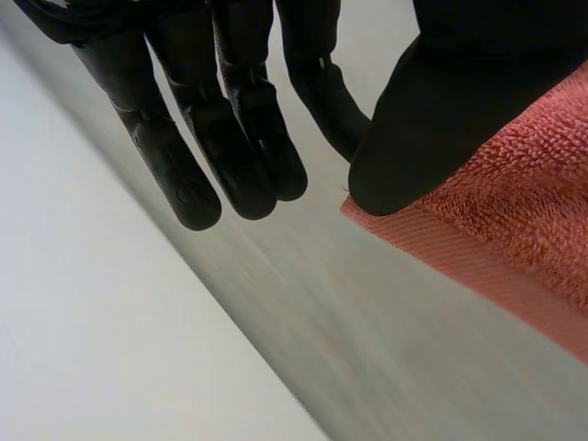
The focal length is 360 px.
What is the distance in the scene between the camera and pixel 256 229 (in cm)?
56.4

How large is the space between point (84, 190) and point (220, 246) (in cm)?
22.9

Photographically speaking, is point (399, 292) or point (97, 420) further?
point (399, 292)

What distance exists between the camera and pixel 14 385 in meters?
0.362

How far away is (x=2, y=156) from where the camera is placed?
516 millimetres

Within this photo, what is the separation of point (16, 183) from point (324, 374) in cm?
51.7

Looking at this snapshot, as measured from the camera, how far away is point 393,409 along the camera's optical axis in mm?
509

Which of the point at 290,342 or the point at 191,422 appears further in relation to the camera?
the point at 290,342

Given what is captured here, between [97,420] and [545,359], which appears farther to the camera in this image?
[545,359]

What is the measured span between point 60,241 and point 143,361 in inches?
7.90

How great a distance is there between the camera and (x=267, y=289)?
0.555m

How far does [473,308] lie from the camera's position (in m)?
0.500

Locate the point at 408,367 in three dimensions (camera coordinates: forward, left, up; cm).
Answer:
(50.9, -16.1, -20.5)

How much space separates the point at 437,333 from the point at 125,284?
0.439 m

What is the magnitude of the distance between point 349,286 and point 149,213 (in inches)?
13.64

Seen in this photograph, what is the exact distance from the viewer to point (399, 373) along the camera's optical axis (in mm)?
511

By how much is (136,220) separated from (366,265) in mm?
370

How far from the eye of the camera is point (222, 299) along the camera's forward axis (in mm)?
566

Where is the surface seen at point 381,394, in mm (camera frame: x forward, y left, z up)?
(513, -124, -245)

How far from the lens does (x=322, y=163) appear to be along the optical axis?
0.553m

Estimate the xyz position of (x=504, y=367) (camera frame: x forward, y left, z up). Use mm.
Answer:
(486, -286, -197)
